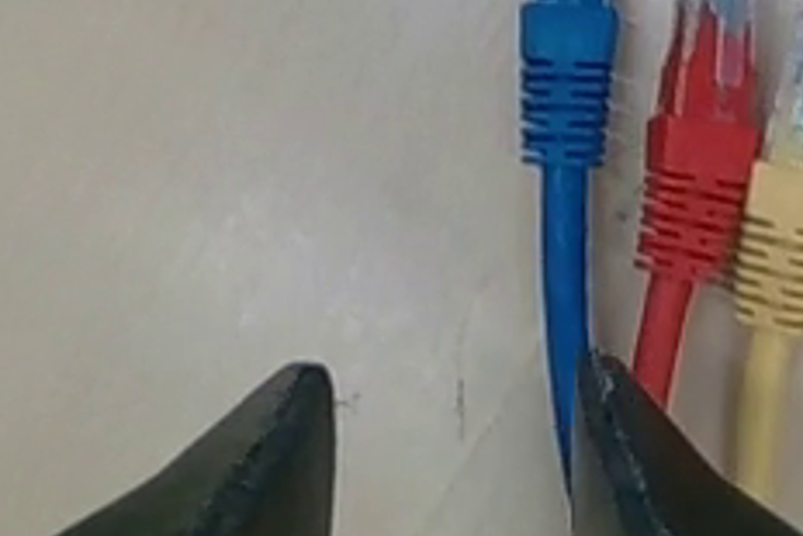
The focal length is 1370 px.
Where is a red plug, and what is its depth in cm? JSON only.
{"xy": [704, 136], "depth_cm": 18.5}
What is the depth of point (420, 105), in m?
0.20
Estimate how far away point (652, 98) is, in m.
0.20
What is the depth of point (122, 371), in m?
0.22
